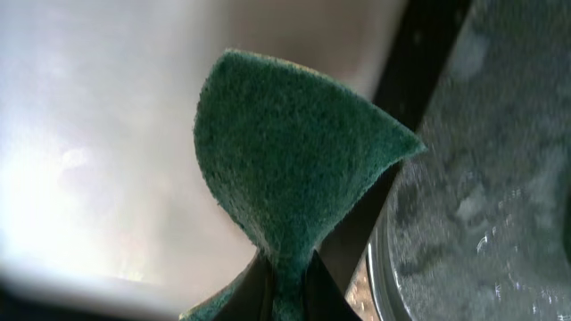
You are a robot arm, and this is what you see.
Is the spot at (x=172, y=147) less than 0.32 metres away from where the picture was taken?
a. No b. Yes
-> b.
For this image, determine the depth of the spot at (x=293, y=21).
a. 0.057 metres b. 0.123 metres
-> b.
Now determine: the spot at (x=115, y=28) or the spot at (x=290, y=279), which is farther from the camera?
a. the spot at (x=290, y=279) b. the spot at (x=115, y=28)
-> b.
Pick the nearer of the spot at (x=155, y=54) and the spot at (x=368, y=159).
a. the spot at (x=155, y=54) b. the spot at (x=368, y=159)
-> b.
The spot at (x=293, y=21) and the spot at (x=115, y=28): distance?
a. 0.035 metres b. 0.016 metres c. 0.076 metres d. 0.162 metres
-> c.
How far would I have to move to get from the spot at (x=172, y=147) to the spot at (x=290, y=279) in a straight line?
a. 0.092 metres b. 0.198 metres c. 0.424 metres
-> a.
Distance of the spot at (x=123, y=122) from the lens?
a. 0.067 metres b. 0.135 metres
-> b.
